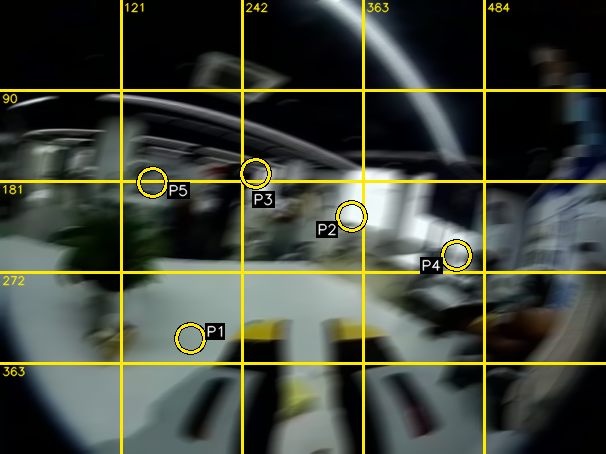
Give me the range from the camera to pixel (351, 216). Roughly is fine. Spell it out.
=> five hundred ninety-seven centimetres
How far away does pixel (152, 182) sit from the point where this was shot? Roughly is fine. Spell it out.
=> four hundred seven centimetres
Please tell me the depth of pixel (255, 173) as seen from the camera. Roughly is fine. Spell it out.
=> three hundred forty-eight centimetres
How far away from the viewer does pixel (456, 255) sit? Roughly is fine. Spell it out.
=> three hundred sixty-two centimetres
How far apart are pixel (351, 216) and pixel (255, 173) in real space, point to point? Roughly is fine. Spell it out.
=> three hundred forty-four centimetres
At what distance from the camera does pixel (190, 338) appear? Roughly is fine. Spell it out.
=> forty-five centimetres
